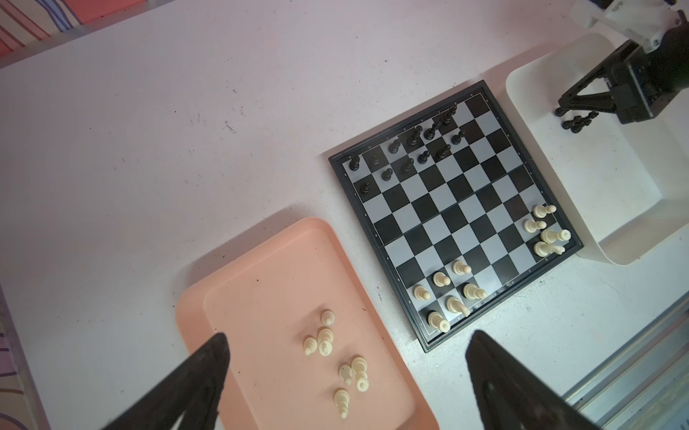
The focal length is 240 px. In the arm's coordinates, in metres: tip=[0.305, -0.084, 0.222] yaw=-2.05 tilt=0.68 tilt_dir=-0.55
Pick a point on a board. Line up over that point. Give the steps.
Board: at (448, 211)
Spot straight below the gripper: (333, 294)
Error right in the picture ≈ 0.146 m
Error up in the picture ≈ 0.096 m
Picture right, in the arm's axes = (cos(yaw), sin(yaw)) = (cos(-2.05), sin(-2.05)) = (-0.461, -0.887)
Picture up, in the arm's axes = (-sin(yaw), cos(yaw)) = (0.887, -0.461)
Move = error right × picture right + error up × picture up = 0.146 × (-0.461, -0.887) + 0.096 × (0.887, -0.461) = (0.018, -0.174) m
New position = tip + move = (0.305, -0.084) + (0.018, -0.174) = (0.323, -0.258) m
Distance to move = √(0.018² + (-0.174)²) = 0.175 m
Lined up before the move (within 0.02 m)? 0.175 ≥ 0.02, so no
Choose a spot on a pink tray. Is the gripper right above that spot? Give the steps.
Pink tray: at (262, 300)
Spot straight below the gripper: (333, 294)
Error right in the picture ≈ -0.088 m
Error up in the picture ≈ -0.006 m
Picture right, in the arm's axes = (cos(yaw), sin(yaw)) = (cos(-2.05), sin(-2.05)) = (-0.461, -0.887)
Picture up, in the arm's axes = (-sin(yaw), cos(yaw)) = (0.887, -0.461)
Move = error right × picture right + error up × picture up = -0.088 × (-0.461, -0.887) + (-0.006) × (0.887, -0.461) = (0.035, 0.081) m
New position = tip + move = (0.305, -0.084) + (0.035, 0.081) = (0.340, -0.003) m
Distance to move = √(0.035² + 0.081²) = 0.088 m
Lined up (within 0.02 m)? 0.088 ≥ 0.02, so no
